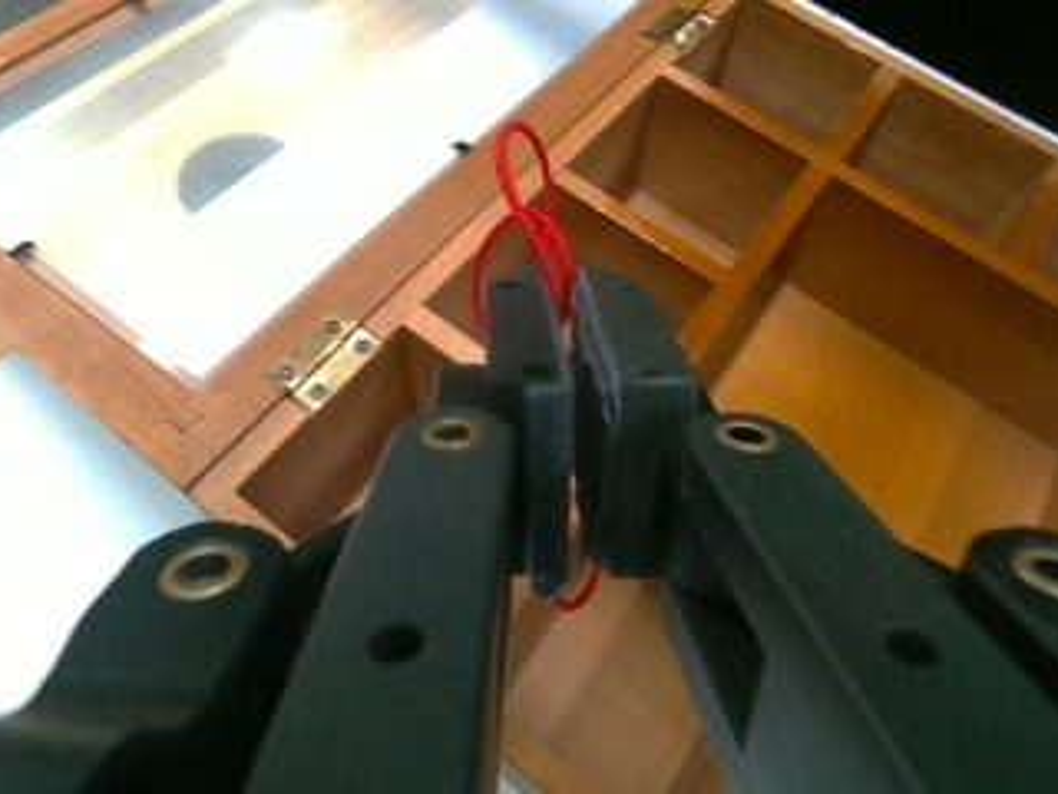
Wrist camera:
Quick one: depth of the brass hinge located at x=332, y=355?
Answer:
17.2 cm.
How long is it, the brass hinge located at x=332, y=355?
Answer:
2.3 cm.
